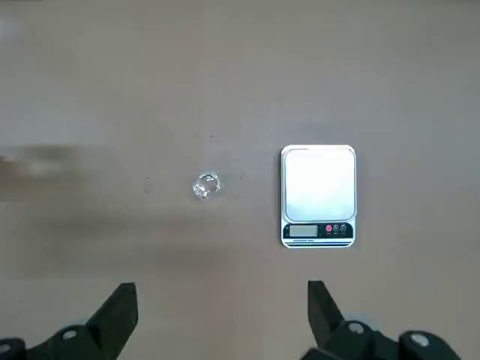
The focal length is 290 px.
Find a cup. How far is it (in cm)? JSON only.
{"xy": [205, 186], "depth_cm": 58.7}
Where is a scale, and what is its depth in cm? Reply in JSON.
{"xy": [318, 195], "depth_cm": 56.0}
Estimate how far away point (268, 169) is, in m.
0.588
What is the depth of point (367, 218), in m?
0.591
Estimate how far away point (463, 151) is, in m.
0.589
